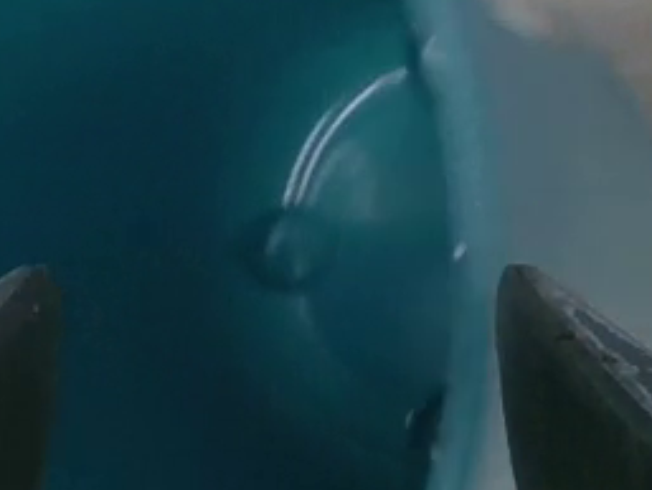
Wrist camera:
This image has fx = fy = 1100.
camera-nearest of point (369, 82) and point (468, 52) - point (468, 52)
point (239, 214) camera range - 45.1 cm
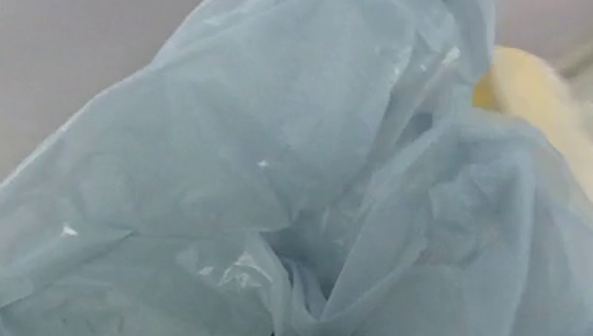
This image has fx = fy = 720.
point (111, 290) camera range - 13.8 cm
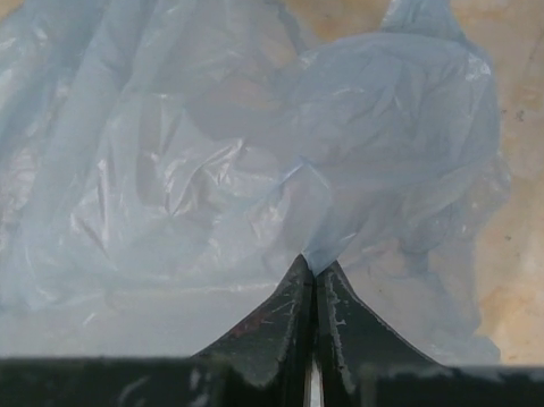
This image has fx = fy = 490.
point (451, 95) camera range - 16.8 cm
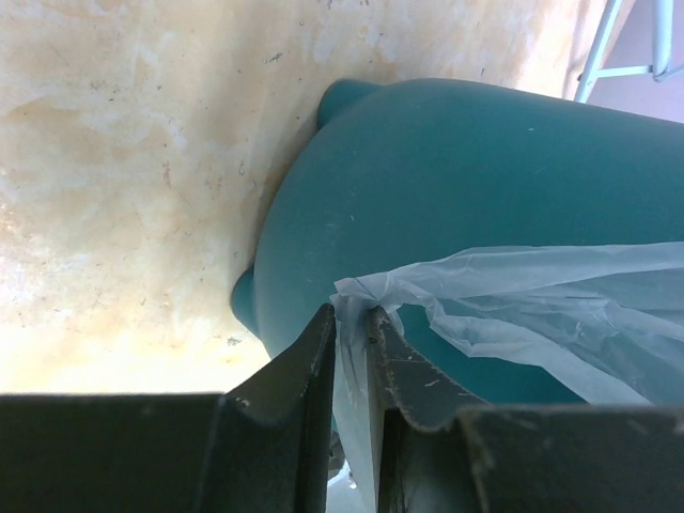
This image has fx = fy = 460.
point (514, 323) camera range - 14.5 cm
